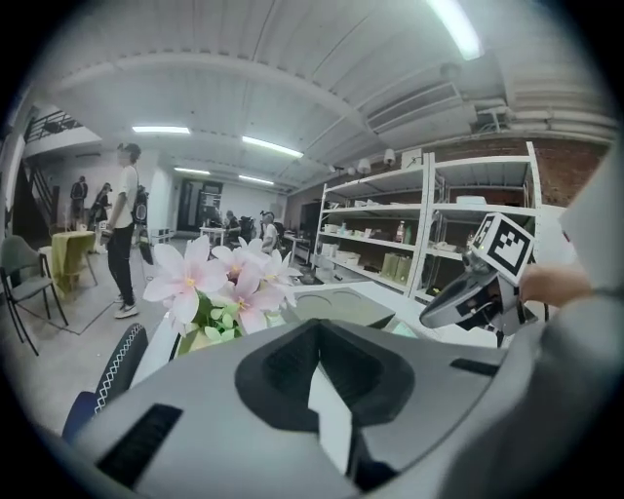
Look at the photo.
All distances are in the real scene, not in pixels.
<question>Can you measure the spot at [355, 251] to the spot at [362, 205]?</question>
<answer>About 1.04m</answer>
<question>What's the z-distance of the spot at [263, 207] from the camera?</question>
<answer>About 5.34m</answer>
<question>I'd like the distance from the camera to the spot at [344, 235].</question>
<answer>About 2.22m</answer>
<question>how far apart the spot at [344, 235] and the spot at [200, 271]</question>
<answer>About 2.20m</answer>
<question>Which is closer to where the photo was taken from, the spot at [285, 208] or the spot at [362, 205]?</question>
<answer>The spot at [362, 205]</answer>
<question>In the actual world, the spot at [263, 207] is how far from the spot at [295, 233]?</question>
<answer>About 1.81m</answer>
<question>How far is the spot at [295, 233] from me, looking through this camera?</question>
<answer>About 4.76m</answer>
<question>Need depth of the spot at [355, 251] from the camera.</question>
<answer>About 2.83m</answer>
